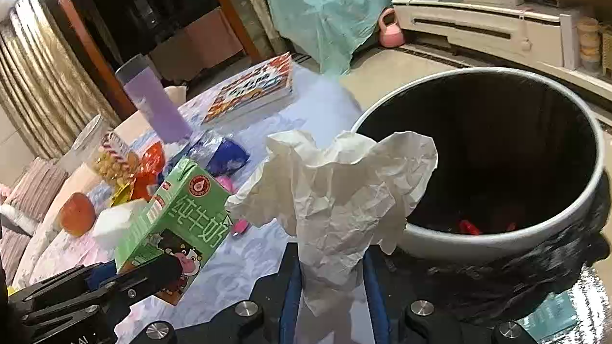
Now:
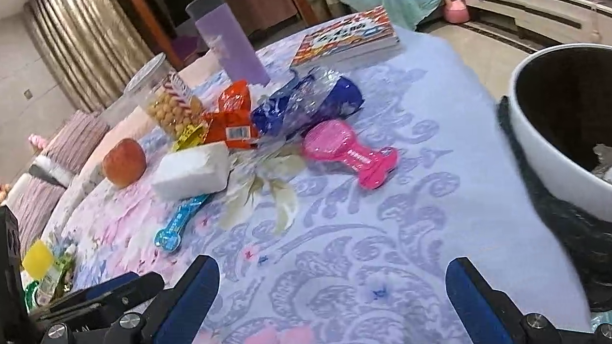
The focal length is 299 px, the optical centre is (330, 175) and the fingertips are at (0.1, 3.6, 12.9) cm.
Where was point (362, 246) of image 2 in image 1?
[227, 281]
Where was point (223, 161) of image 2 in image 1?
[141, 216]
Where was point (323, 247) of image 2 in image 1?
[203, 282]
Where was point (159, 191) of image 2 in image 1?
[98, 242]
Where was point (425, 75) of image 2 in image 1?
[303, 124]
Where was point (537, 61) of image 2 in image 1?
[409, 93]
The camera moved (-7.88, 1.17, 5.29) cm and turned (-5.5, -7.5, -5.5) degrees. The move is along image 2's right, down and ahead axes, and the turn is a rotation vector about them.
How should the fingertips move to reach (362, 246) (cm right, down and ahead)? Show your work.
Match in image 1: (227, 281)
Lens distortion: too large to triangulate
Estimated depth ≈ 18.0 cm
Right of the camera = (x − centre x) × depth ÷ focal length = (362 − 330) × 18.0 ÷ 299 = 1.9 cm
Down from the camera = (y − centre y) × depth ÷ focal length = (246 − 175) × 18.0 ÷ 299 = 4.3 cm
From the fingertips = (right, down, depth) − fingertips = (1.9, 4.3, 18.0) − (0.1, 3.6, 12.9) = (1.8, 0.7, 5.1) cm
Between the fingers? no
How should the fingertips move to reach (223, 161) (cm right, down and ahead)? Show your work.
Match in image 1: (141, 216)
Lens distortion: too large to triangulate
Estimated depth ≈ 28.1 cm
Right of the camera ≈ -10.5 cm
Down from the camera ≈ -1.4 cm
From the fingertips = (right, down, depth) − fingertips = (-10.5, -1.4, 28.1) − (0.1, 3.6, 12.9) = (-10.6, -5.0, 15.2) cm
Between the fingers? no
